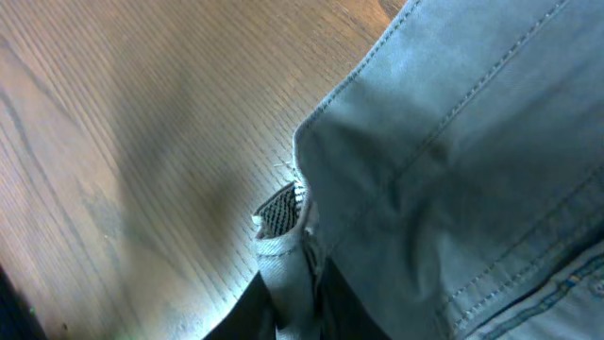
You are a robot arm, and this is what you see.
quick q: the spot at (293, 102) farther from cam than the spot at (15, 161)?
Answer: No
need distance the spot at (72, 170) to the spot at (214, 297)
Answer in millimetres. Digits only.
Answer: 158
The spot at (382, 23): more than 70 mm from the lens or not?
Answer: Yes
